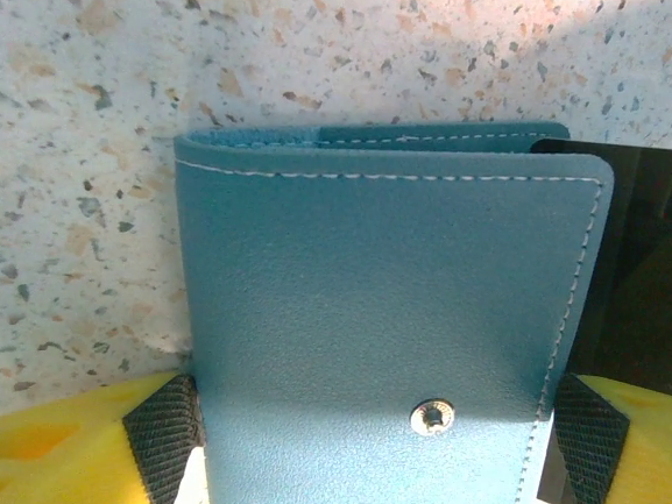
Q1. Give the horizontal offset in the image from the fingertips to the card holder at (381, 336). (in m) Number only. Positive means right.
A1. 0.001

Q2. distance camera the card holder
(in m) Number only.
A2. 0.080

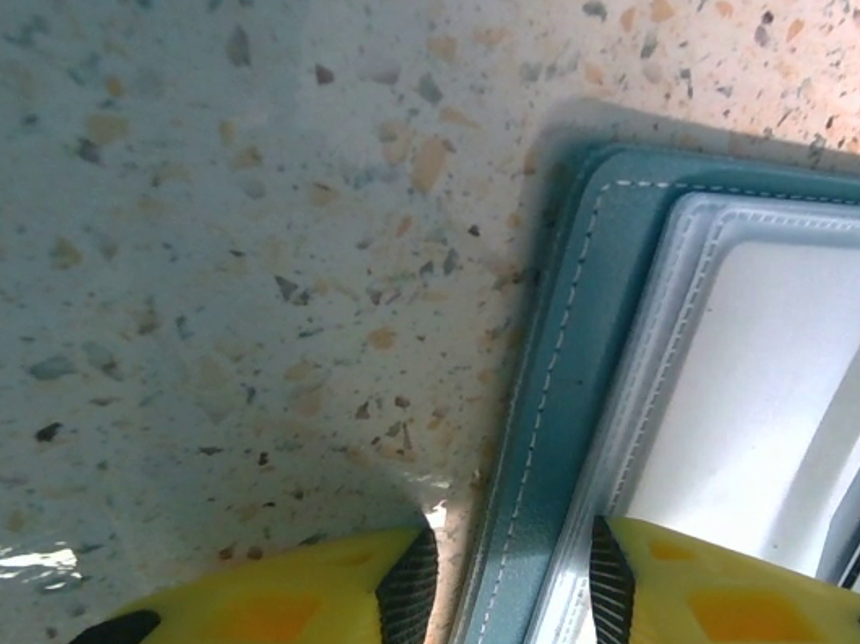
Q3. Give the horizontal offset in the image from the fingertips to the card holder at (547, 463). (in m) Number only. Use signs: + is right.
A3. 0.005

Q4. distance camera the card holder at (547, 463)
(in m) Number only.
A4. 0.086

